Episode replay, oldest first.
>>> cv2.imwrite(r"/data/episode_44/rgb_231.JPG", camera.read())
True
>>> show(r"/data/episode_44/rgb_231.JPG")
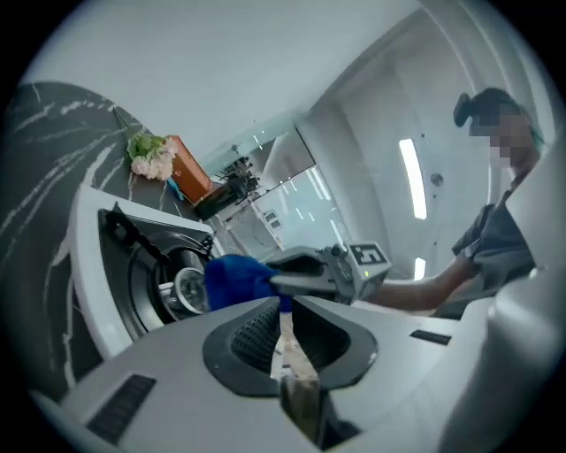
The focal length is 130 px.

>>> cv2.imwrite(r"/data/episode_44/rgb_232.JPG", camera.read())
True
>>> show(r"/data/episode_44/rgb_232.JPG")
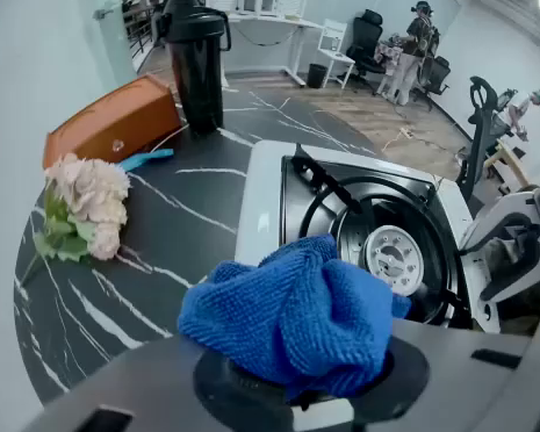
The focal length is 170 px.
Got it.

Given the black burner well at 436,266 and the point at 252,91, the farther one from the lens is the point at 252,91.
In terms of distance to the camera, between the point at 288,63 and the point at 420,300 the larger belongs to the point at 288,63.
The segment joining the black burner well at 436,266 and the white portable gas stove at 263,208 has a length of 18 centimetres.
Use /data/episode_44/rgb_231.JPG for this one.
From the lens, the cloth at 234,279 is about 14 centimetres away.
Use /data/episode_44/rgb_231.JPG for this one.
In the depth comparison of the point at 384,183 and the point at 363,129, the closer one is the point at 363,129.
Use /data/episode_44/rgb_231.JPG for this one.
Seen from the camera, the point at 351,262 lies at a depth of 19 centimetres.
